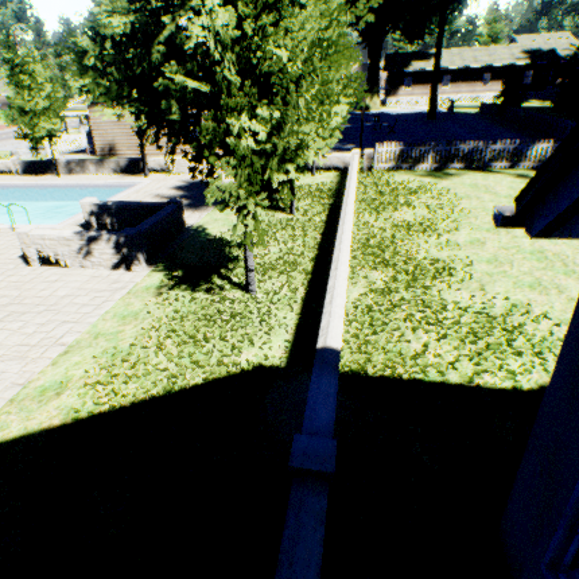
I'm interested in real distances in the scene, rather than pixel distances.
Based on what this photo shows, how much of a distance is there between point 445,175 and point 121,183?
1592 centimetres

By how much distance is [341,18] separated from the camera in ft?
25.4

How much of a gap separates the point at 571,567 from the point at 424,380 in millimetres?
3622

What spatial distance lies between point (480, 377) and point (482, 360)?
54cm

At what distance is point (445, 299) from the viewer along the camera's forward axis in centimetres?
953

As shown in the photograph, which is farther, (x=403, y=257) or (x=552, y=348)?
(x=403, y=257)

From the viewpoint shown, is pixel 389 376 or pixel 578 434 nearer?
pixel 578 434

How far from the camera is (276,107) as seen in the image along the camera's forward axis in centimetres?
741

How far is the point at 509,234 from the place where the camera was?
13.3 metres

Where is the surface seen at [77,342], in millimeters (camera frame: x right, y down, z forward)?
(-4174, 1053, 8041)

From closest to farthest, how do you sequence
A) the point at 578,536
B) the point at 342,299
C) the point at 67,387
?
the point at 578,536 → the point at 67,387 → the point at 342,299

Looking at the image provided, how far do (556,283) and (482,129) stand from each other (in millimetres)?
29690

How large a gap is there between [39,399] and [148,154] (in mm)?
26460

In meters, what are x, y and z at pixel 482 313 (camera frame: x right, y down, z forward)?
(3.78, 0.50, 8.94)

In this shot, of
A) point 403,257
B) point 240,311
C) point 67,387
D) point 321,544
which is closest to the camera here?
point 321,544

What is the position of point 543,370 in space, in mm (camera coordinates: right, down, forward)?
(4021, 1331, 7269)

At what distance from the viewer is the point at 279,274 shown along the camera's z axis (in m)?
10.7

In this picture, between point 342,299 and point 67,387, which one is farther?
point 342,299

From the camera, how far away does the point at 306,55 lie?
7544mm

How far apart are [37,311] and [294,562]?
8327 millimetres

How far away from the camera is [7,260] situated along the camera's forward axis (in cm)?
1216

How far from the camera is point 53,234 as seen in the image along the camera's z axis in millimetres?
11161
